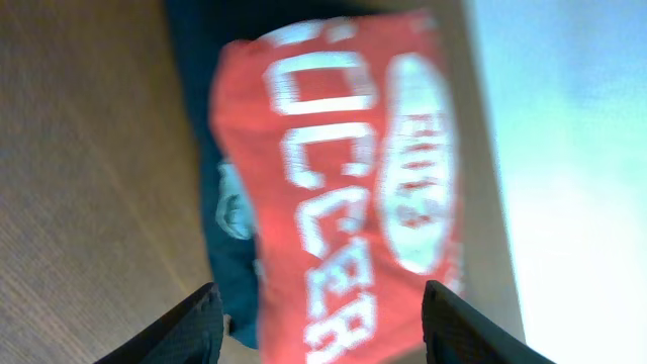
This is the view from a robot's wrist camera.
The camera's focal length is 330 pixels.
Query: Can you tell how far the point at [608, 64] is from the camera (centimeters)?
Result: 40.9 centimeters
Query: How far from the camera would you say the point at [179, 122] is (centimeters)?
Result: 26.3 centimeters
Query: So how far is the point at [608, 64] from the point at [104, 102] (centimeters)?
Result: 55.0 centimeters
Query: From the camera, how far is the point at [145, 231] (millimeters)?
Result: 252 millimeters
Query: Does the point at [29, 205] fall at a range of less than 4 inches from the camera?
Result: no
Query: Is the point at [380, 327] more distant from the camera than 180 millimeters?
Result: yes
